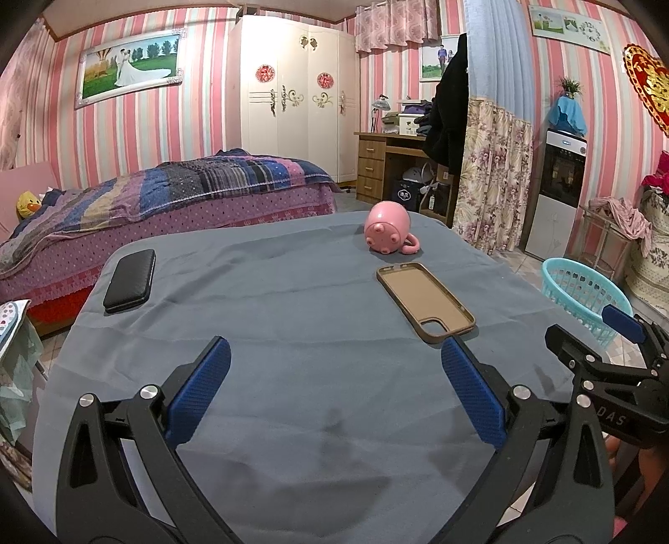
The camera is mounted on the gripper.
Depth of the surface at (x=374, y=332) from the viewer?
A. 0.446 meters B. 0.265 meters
B
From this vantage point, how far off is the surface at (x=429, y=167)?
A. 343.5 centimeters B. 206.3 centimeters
B
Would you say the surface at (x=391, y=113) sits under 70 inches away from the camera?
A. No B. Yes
A
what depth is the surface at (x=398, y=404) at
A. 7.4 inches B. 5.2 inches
A
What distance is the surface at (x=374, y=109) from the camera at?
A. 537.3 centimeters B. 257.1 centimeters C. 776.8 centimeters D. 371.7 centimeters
B
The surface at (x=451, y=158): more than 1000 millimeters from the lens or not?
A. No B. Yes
B
